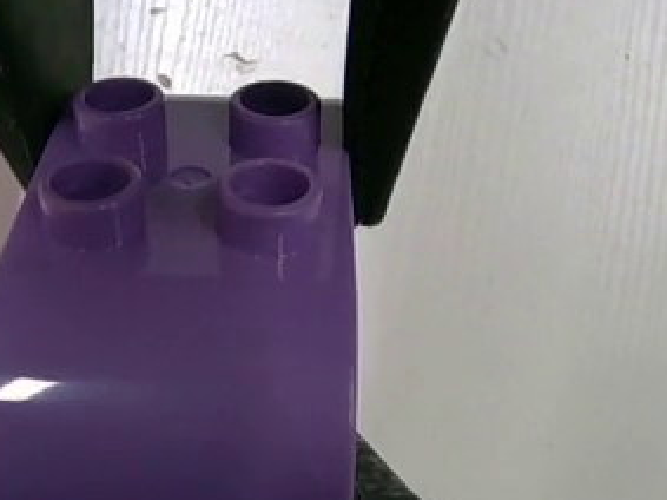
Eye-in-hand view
(1) Along the viewing direction, how far away is the spot at (477, 260), in meters?
Solution: about 0.323 metres
(2) Along the viewing direction, how far away is the spot at (628, 336), in meters?
Solution: about 0.323 metres
(3) Along the viewing direction, how far away is the spot at (427, 232), in meters?
Solution: about 0.323 metres
(4) Along the viewing direction, how far away is the spot at (401, 487), in meters?
Solution: about 0.110 metres
(5) Along the viewing direction, how far away is the spot at (519, 126), in meters?
Solution: about 0.324 metres
(6) Along the viewing direction, how far away is the spot at (649, 340), in meters?
Solution: about 0.322 metres
(7) What's the z-distance of the spot at (192, 444) from the camera, in meters?
Solution: about 0.072 metres
